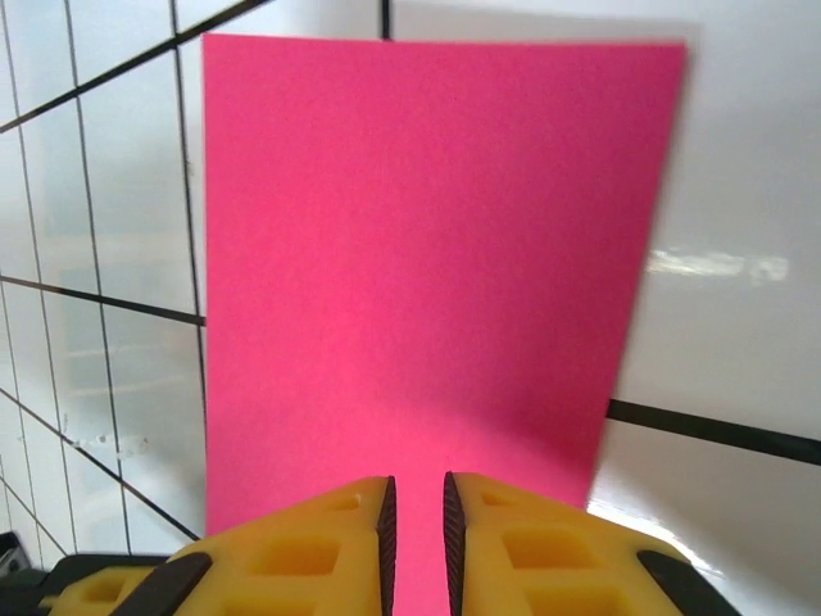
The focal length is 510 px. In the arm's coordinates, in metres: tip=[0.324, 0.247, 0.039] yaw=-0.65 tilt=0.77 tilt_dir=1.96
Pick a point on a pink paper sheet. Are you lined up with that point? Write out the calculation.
Pink paper sheet: pixel (429, 211)
Going straight down, the gripper lands at: (494, 458)
Gap right in the image ≈ -0.014 m
Gap up in the image ≈ 0.055 m
Image right, in the arm's axes = (cos(yaw), sin(yaw)) = (cos(-0.65), sin(-0.65)) = (0.796, -0.605)
Image up, in the arm's axes = (-sin(yaw), cos(yaw)) = (0.605, 0.796)
Move = gap right × image right + gap up × image up = -0.014 × (0.796, -0.605) + 0.055 × (0.605, 0.796) = (0.022, 0.052) m
Goal = tip + move = (0.324, 0.247) + (0.022, 0.052) = (0.346, 0.299) m
Distance to move = √(0.022² + 0.052²) = 0.056 m
Lined up (within 0.02 m)? 0.056 ≥ 0.02, so no
